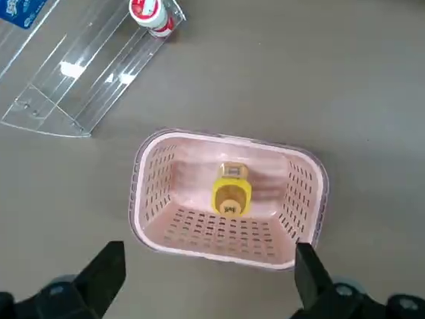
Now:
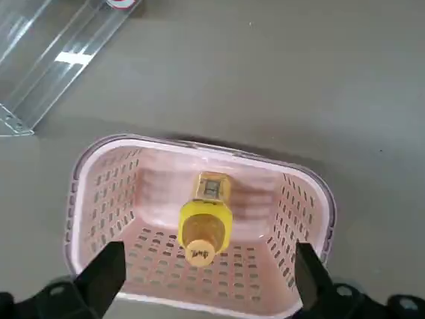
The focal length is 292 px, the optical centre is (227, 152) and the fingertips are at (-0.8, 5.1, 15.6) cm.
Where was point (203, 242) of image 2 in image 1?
[232, 201]
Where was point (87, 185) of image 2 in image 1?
[145, 167]
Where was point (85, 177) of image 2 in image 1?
[145, 160]
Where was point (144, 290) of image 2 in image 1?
[186, 247]
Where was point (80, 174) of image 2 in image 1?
[141, 158]
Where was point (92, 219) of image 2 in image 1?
[146, 194]
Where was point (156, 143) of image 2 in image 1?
[192, 134]
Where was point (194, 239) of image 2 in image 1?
[226, 199]
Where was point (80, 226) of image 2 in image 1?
[140, 197]
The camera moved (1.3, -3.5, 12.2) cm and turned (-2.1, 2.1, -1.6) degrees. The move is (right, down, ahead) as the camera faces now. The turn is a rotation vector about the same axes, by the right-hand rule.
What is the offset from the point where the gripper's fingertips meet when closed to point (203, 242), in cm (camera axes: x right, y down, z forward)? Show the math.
In image 1: (232, 201)
Lens distortion: small
Without the rotation = (232, 201) rotated by (2.1, -2.1, 1.6) degrees = (220, 190)
Shift in y = 190 - 242 = -52 px
Pixels from centre = 190 - 152 = 38 px
Depth = (focal length × move down - pixels from centre × move ahead) / shift = (292 × (-3.5) - 38 × 12.2) / (-52) = (-1022 - 463.6) / (-52) = -1485.6 / (-52) = 28.6 cm
Right of the camera = (x - centre x) × depth / focal length = (203 - 227) × 28.6 / 292 = -2.4 cm
Down from the camera = (y - centre y) × depth / focal length = (242 - 152) × 28.6 / 292 = 8.8 cm
From the fingertips = (right, down, depth) - fingertips = (-2.4, 8.8, 28.6) - (-0.8, 5.1, 15.6) = (-1.6, 3.7, 13.0) cm
Would closing now pinch that exact spot? no
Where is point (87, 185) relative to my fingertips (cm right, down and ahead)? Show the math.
In image 1: (145, 167)
Lens distortion: small
Without the rotation = (145, 167) rotated by (2.1, -2.1, 1.6) degrees = (133, 154)
Shift in x = 133 - 87 = 46 px
Pixels from centre = 133 - 227 = -94 px
Depth = (focal length × move right - pixels from centre × move ahead) / shift = (292 × 1.3 - (-94) × 12.2) / 46 = (379.6 - (-1146.8)) / 46 = 1526.4 / 46 = 33.2 cm
Right of the camera = (x - centre x) × depth / focal length = (87 - 227) × 33.2 / 292 = -15.9 cm
Down from the camera = (y - centre y) × depth / focal length = (185 - 152) × 33.2 / 292 = 3.8 cm
From the fingertips = (right, down, depth) - fingertips = (-15.9, 3.8, 33.2) - (-0.8, 5.1, 15.6) = (-15.1, -1.3, 17.6) cm
Would closing now pinch that exact spot? no
